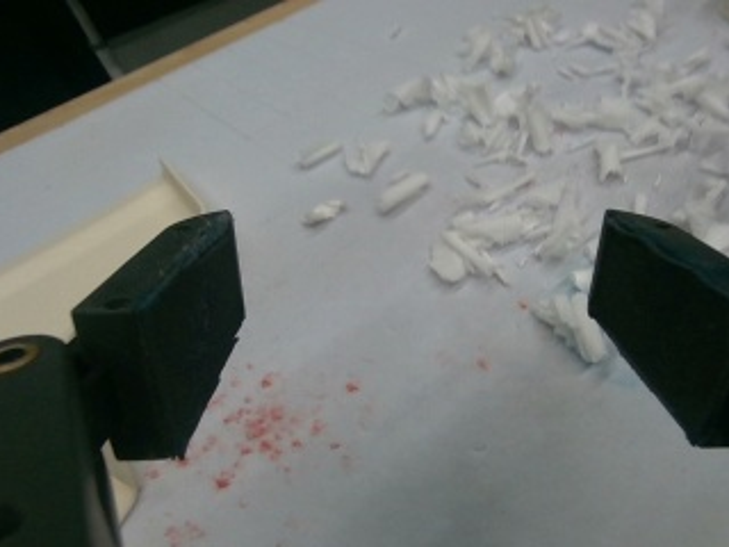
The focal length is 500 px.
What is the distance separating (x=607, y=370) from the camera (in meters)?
0.156

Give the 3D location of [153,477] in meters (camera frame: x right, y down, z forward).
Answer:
(-0.069, 0.067, 0.166)

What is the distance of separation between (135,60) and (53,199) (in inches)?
57.67

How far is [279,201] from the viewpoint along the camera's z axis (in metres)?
0.255

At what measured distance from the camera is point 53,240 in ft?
0.874

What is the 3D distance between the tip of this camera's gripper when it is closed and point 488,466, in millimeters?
76

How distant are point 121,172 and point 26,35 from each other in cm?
146.3

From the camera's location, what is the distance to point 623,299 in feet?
0.314

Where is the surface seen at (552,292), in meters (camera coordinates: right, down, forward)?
(0.070, 0.007, 0.180)

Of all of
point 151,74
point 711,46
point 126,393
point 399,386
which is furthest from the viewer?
point 151,74

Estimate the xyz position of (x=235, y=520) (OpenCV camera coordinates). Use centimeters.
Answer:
(-3.8, 7.4, 15.0)

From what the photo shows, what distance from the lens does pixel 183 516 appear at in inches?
6.09

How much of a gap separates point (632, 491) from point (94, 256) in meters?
0.250

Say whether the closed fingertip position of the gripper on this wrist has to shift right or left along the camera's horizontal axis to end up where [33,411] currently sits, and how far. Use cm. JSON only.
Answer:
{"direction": "left", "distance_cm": 5.1}

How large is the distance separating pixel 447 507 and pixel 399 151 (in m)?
0.181

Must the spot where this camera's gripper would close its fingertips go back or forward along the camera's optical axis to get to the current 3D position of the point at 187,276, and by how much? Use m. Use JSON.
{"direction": "back", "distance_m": 0.021}

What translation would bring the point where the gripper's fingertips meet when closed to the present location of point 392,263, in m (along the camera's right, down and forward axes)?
(0.001, 0.000, 0.101)

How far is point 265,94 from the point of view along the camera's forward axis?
34.4cm

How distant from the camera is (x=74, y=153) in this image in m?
0.341

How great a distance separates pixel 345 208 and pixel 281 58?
201 mm

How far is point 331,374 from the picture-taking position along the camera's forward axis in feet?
0.583

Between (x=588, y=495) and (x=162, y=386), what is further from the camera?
(x=588, y=495)

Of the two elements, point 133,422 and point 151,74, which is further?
point 151,74

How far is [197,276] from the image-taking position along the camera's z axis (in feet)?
0.297

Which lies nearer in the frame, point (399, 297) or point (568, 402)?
point (568, 402)

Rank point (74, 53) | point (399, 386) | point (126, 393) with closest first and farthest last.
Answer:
1. point (126, 393)
2. point (399, 386)
3. point (74, 53)

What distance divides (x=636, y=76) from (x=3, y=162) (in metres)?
0.410
